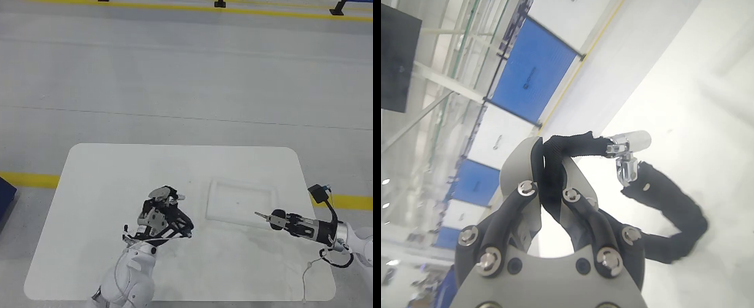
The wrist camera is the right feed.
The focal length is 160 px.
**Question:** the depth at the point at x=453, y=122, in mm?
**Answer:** 3773 mm.

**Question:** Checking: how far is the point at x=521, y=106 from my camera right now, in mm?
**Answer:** 3066 mm.

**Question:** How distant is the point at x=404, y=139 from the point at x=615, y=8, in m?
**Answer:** 5.377 m.

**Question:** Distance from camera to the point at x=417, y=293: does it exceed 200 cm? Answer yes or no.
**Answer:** Yes.

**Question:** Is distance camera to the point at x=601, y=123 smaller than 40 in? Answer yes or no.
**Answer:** No.

